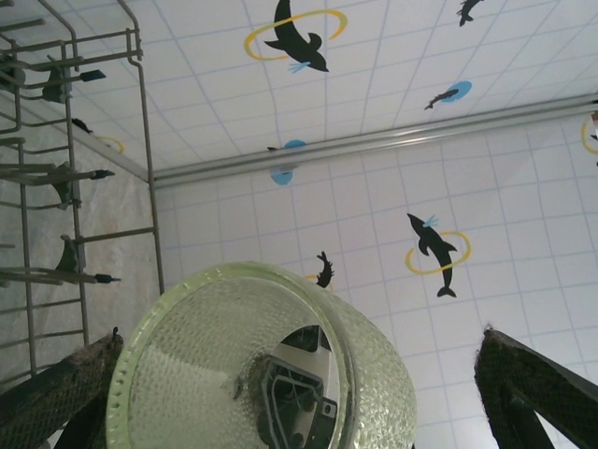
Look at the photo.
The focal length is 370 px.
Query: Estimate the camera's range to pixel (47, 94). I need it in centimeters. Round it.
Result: 37 cm
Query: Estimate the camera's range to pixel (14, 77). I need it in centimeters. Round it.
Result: 36 cm
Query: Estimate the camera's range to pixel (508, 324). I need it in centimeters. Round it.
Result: 72 cm
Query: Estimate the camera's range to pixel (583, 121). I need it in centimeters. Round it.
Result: 77 cm
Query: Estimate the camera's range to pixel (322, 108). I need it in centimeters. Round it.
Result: 64 cm
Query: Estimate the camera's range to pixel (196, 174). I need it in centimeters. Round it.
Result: 79 cm
